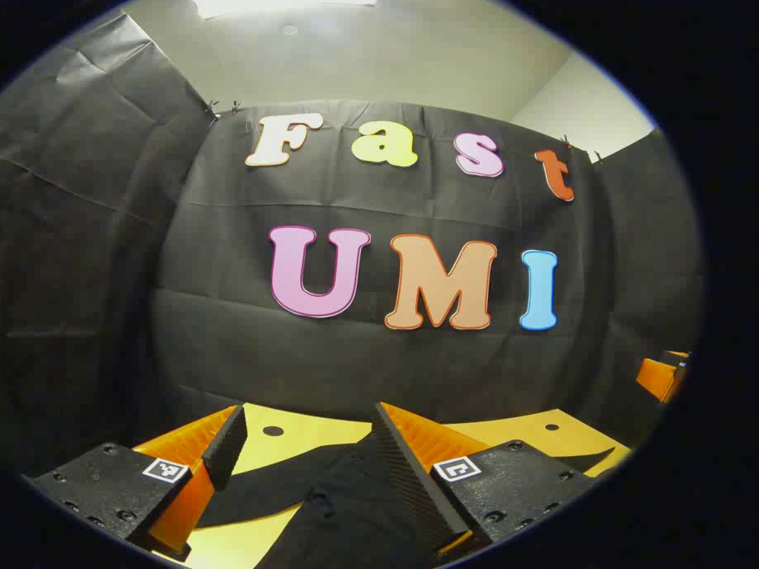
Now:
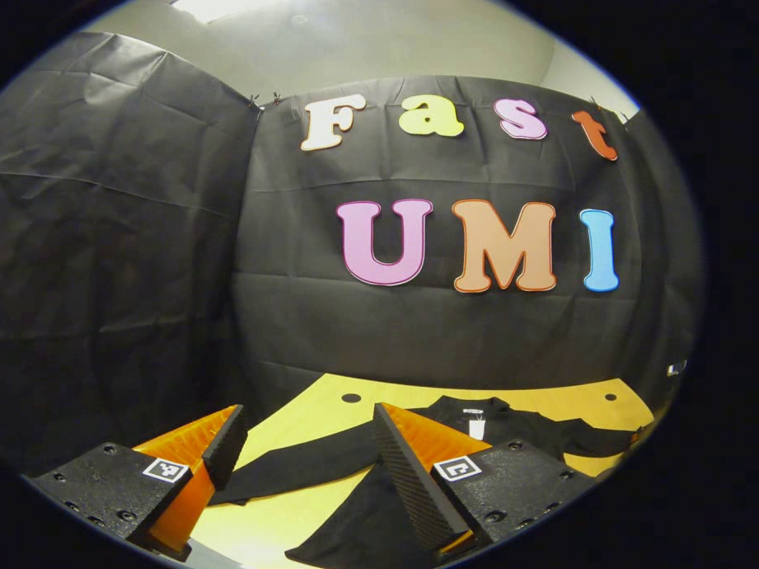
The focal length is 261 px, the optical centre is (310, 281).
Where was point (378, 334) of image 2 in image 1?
[300, 366]
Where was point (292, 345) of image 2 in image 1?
[208, 372]
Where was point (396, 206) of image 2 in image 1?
[333, 235]
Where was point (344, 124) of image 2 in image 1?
[295, 142]
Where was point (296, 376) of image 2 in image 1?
[215, 404]
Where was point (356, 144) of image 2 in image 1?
[302, 165]
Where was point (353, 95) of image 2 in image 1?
[312, 113]
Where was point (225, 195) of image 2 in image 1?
[157, 202]
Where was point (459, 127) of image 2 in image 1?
[412, 158]
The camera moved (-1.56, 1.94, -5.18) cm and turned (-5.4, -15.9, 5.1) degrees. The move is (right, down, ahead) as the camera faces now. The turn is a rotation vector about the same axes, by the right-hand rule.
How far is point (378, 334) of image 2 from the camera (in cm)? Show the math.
In image 1: (300, 366)
Lens distortion: too large to triangulate
Estimated depth ≈ 78.3 cm
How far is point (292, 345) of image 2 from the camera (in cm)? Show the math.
In image 1: (208, 372)
Lens distortion: too large to triangulate
Estimated depth ≈ 90.3 cm
